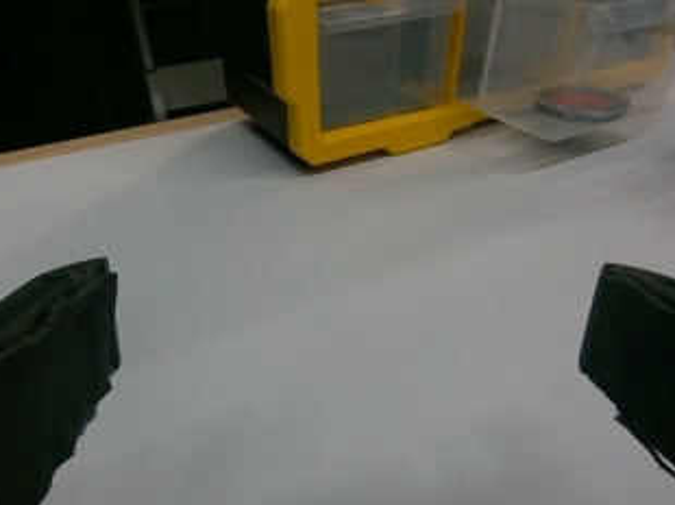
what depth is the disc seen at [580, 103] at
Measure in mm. 295 mm
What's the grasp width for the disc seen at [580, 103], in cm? 2.2 cm
